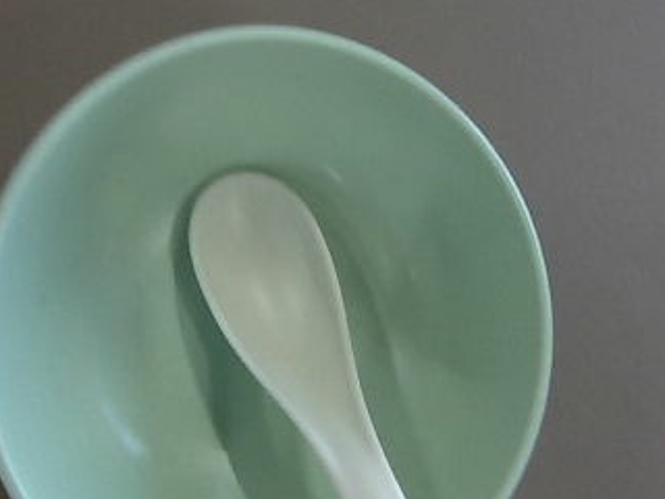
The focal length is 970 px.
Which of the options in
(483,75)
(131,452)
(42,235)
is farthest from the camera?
(483,75)

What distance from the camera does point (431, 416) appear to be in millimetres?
260

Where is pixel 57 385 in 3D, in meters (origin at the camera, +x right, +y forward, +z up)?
(-0.065, 0.234, -0.032)

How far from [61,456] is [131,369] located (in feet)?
0.115

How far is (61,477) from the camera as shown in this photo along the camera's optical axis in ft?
0.723

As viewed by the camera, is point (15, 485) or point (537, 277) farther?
point (537, 277)

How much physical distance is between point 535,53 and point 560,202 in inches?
1.91

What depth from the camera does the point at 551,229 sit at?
0.994 ft

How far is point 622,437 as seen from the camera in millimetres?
307

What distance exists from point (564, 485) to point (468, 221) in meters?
0.102

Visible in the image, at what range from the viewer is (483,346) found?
25.1 cm

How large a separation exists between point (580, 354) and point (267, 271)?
0.107 m

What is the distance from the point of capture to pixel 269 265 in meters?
0.265

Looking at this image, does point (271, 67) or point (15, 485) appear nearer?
point (15, 485)

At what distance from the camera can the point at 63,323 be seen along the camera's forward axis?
0.787 ft

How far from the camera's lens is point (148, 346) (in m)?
0.257

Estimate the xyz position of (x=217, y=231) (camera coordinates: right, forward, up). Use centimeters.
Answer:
(-3.1, 26.2, 0.5)

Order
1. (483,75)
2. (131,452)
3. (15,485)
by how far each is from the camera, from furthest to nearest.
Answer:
1. (483,75)
2. (131,452)
3. (15,485)

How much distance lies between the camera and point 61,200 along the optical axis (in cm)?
22.5

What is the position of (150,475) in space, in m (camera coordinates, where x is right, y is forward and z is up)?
(-0.046, 0.250, -0.057)

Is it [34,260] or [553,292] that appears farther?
[553,292]

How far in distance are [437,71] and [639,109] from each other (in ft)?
0.240
